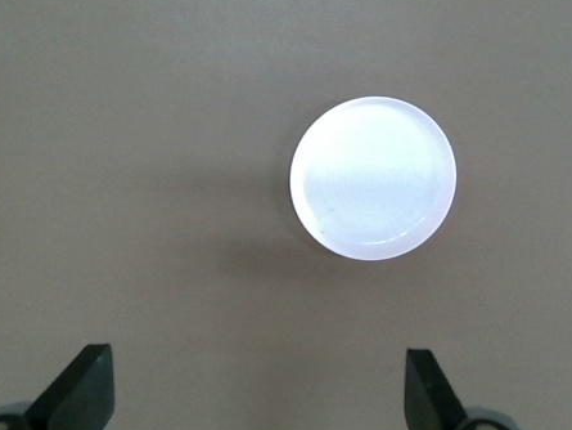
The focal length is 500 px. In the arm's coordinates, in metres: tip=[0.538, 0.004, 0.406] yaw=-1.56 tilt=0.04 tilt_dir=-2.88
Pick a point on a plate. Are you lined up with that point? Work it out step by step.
Plate: at (374, 162)
Going straight down, the gripper lands at: (279, 176)
Error right in the image ≈ 0.107 m
Error up in the image ≈ 0.014 m
Image right, in the arm's axes = (cos(yaw), sin(yaw)) = (cos(-1.56), sin(-1.56)) = (0.011, -1.000)
Image up, in the arm's axes = (-sin(yaw), cos(yaw)) = (1.000, 0.011)
Move = error right × image right + error up × image up = 0.107 × (0.011, -1.000) + 0.014 × (1.000, 0.011) = (0.015, -0.107) m
Target = tip + move = (0.538, 0.004) + (0.015, -0.107) = (0.553, -0.103) m
Distance to move = √(0.015² + (-0.107)²) = 0.108 m
Lined up (within 0.02 m)? 0.108 ≥ 0.02, so no
